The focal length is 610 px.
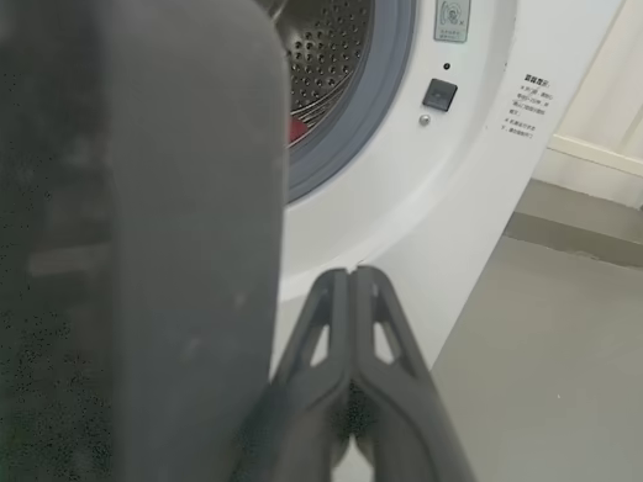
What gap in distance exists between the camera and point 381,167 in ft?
1.597

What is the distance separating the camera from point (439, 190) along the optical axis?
49.6 centimetres

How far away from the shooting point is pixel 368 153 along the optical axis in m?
0.480

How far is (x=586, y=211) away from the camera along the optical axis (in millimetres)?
1526

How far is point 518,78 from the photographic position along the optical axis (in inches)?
17.36

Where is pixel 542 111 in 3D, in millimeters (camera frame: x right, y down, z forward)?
(169, -98, 453)

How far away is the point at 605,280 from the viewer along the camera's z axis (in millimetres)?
1404

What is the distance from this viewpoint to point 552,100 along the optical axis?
1.471 feet

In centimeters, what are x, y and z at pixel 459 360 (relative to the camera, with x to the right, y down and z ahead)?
(23.1, 20.2, 100.2)

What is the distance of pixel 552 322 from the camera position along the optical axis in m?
1.187

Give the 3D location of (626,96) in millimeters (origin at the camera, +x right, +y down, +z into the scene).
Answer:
(766, -360, 1473)

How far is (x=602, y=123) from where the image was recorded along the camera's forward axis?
1508 millimetres
